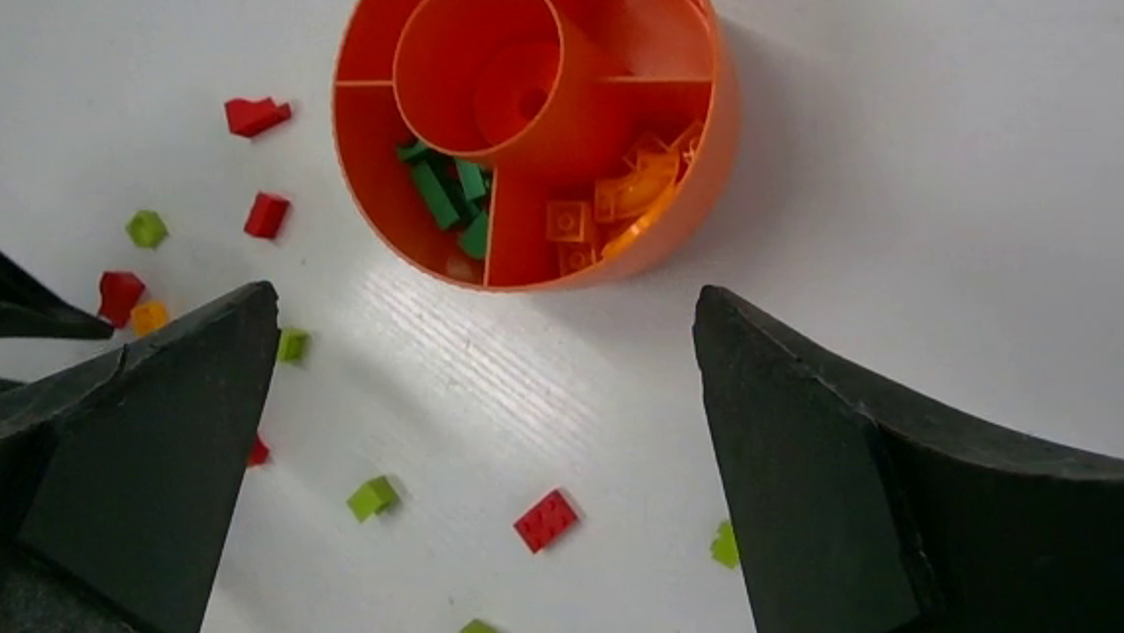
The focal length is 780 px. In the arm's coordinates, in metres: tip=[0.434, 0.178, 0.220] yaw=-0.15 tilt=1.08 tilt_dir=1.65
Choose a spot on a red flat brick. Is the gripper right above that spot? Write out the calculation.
Red flat brick: at (547, 519)
Going straight down, the gripper lands at: (688, 317)
Gap right in the image: about -0.064 m
Gap up in the image: about -0.087 m
Image right, in the arm's axes = (cos(yaw), sin(yaw)) = (cos(-0.15), sin(-0.15)) = (0.989, -0.149)
Image up, in the arm's axes = (-sin(yaw), cos(yaw)) = (0.149, 0.989)
Move = gap right * image right + gap up * image up = -0.064 * (0.989, -0.149) + (-0.087) * (0.149, 0.989) = (-0.076, -0.077) m
New position = tip + move = (0.434, 0.178) + (-0.076, -0.077) = (0.358, 0.101) m
Distance to move = sqrt((-0.076)^2 + (-0.077)^2) = 0.108 m
Lined up (within 0.02 m)? 0.108 >= 0.02, so no
